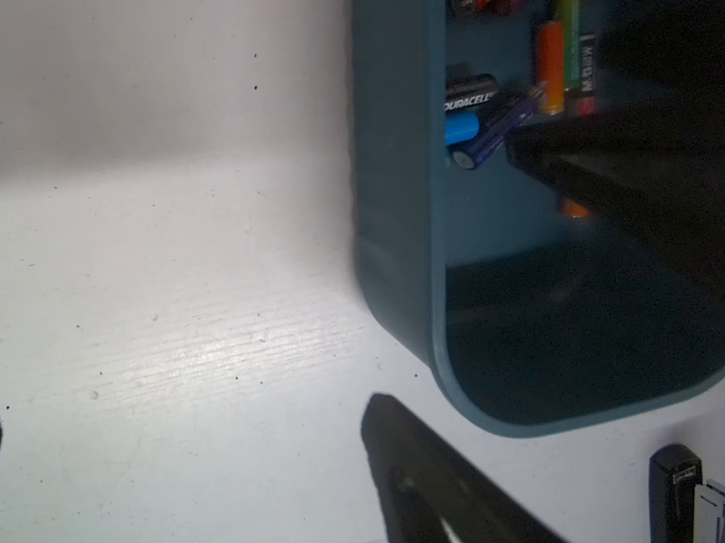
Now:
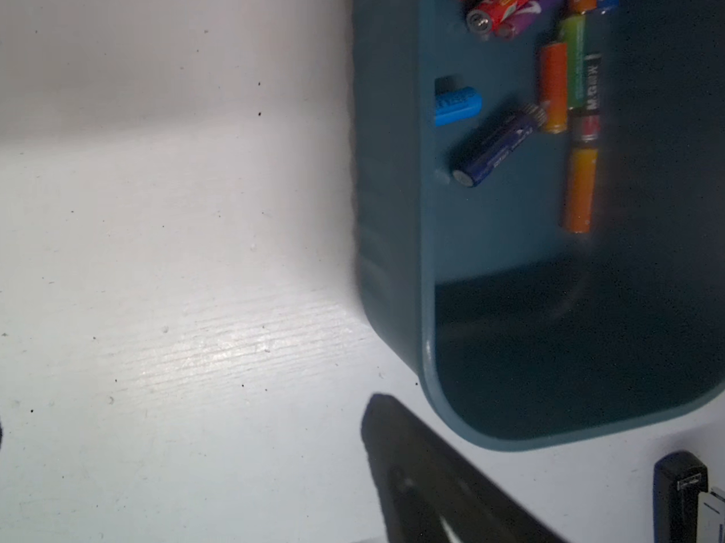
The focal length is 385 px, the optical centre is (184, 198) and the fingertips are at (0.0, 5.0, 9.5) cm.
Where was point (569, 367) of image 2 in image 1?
[573, 352]
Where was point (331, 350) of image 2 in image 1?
[329, 340]
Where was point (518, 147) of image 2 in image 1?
[519, 130]
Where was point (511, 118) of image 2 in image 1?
[514, 101]
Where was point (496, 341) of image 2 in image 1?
[498, 328]
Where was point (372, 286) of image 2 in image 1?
[375, 270]
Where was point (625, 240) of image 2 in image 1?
[623, 225]
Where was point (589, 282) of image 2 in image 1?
[588, 267]
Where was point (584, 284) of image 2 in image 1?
[583, 269]
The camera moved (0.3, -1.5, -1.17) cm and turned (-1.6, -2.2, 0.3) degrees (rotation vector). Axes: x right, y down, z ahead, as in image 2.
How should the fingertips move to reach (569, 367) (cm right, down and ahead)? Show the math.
Same point in image 1: (573, 352)
Lens distortion: small
Without the rotation = (573, 352) rotated by (1.6, 2.2, -0.3) degrees = (600, 344)
Disparity in x = 600 - 569 = 31 px
Pixels from centre = 600 - 184 = 416 px
Depth = (focal length × move right - pixels from centre × move ahead) / disparity = (385 × 0.3 - 416 × (-1.17)) / 31 = (115.5 - (-486.72)) / 31 = 602.22 / 31 = 19.4 cm
Right of the camera ≈ 19.5 cm
Down from the camera ≈ 8.0 cm
Offset = (right, down, depth) - fingertips = (19.5, 8.0, 19.4) - (0.0, 5.0, 9.5) = (19.5, 3.0, 9.9) cm
Between the fingers? no
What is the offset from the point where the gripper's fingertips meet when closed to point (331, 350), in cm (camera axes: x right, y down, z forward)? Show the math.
Same point in image 1: (329, 340)
Lens distortion: small, but non-square pixels can throw off triangulation
Depth ≈ 21.3 cm
Right of the camera ≈ 8.1 cm
Down from the camera ≈ 7.9 cm
Offset = (right, down, depth) - fingertips = (8.1, 7.9, 21.3) - (0.0, 5.0, 9.5) = (8.1, 2.9, 11.8) cm
Between the fingers? no
